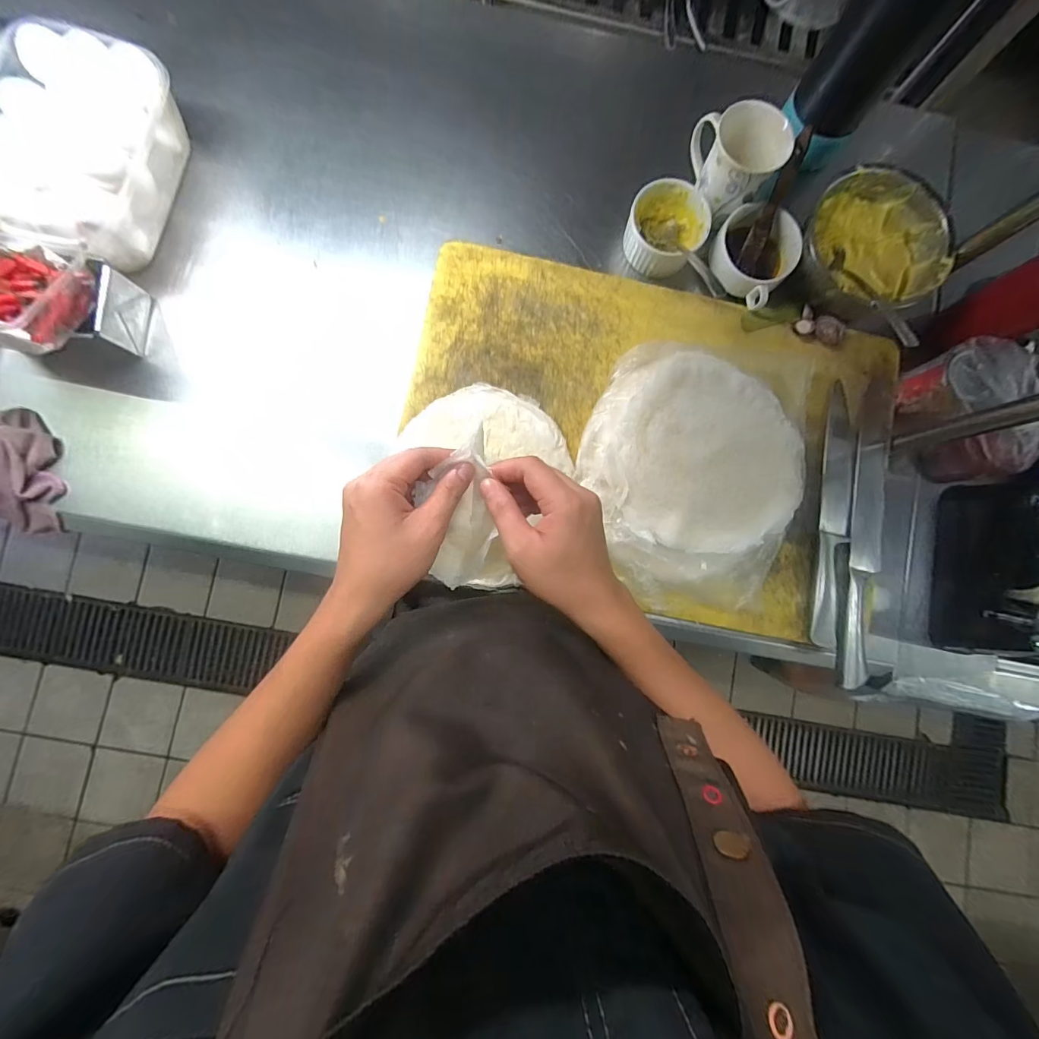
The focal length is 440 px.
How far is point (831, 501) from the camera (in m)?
0.525
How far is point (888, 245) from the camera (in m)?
0.518
